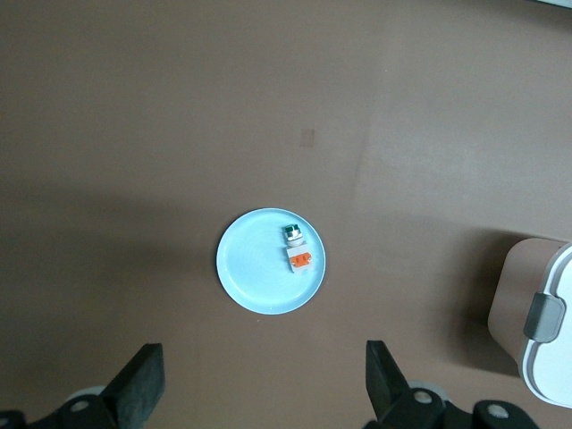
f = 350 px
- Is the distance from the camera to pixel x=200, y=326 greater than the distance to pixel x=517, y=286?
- yes
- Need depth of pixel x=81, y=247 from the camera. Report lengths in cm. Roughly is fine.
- Roughly 60 cm.
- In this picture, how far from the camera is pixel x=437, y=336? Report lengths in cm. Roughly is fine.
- 62 cm.
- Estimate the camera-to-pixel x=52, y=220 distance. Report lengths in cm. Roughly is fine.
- The camera is 59 cm from pixel x=52, y=220.
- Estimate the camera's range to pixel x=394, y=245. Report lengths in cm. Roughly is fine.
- It's 60 cm away.
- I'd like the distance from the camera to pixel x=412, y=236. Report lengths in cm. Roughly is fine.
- About 60 cm from the camera.
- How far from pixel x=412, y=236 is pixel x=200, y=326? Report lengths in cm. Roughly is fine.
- About 40 cm.
